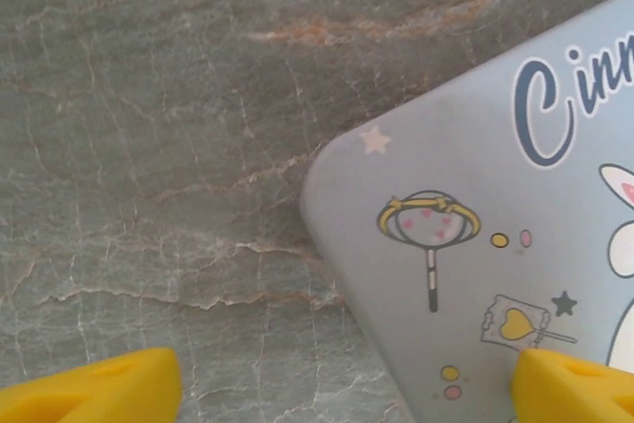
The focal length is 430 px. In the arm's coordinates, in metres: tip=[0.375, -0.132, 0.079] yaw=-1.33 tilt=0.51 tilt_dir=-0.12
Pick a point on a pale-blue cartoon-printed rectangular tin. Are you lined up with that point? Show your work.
Pale-blue cartoon-printed rectangular tin: at (519, 222)
Where the gripper would land: (312, 308)
Gap right in the picture ≈ 0.045 m
Gap up in the picture ≈ 0.032 m
Picture right, in the arm's axes = (cos(yaw), sin(yaw)) = (cos(-1.33), sin(-1.33)) = (0.238, -0.971)
Picture up, in the arm's axes = (-sin(yaw), cos(yaw)) = (0.971, 0.238)
Move = gap right × picture right + gap up × picture up = 0.045 × (0.238, -0.971) + 0.032 × (0.971, 0.238) = (0.042, -0.036) m
Target = tip + move = (0.375, -0.132) + (0.042, -0.036) = (0.417, -0.168) m
Length of the move = √(0.042² + (-0.036)²) = 0.055 m
Lined up (within 0.02 m)? 0.055 ≥ 0.02, so no
